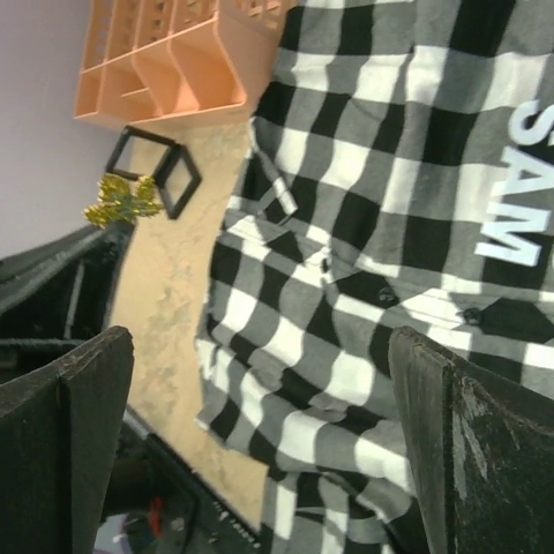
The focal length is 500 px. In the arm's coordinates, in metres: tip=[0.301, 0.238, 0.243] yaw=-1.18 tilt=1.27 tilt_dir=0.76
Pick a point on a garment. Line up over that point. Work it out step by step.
Garment: pixel (488, 199)
Going straight down, the gripper lands at: (551, 359)
Error right in the image ≈ -0.023 m
Error up in the image ≈ 0.104 m
Image right, in the arm's axes = (cos(yaw), sin(yaw)) = (cos(-1.18), sin(-1.18)) = (0.381, -0.925)
Image up, in the arm's axes = (-sin(yaw), cos(yaw)) = (0.925, 0.381)
Move = error right · image right + error up · image up = -0.023 · (0.381, -0.925) + 0.104 · (0.925, 0.381) = (0.087, 0.061) m
New position = tip + move = (0.301, 0.238) + (0.087, 0.061) = (0.388, 0.299) m
Length of the move = √(0.087² + 0.061²) = 0.106 m
Lined up before the move (within 0.02 m)? 0.106 ≥ 0.02, so no
